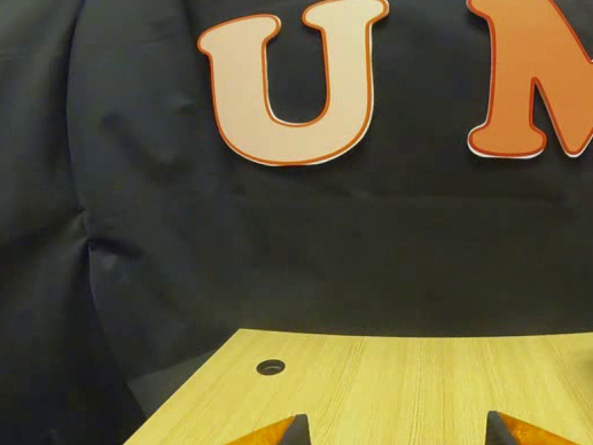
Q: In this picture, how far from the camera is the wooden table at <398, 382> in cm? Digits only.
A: 50.4
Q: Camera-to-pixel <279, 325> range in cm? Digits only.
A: 68.9
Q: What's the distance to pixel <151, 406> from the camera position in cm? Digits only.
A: 57.8
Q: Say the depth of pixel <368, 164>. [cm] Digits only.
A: 51.6
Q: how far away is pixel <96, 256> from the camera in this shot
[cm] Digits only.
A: 53.2
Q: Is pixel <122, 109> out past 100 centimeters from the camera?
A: No
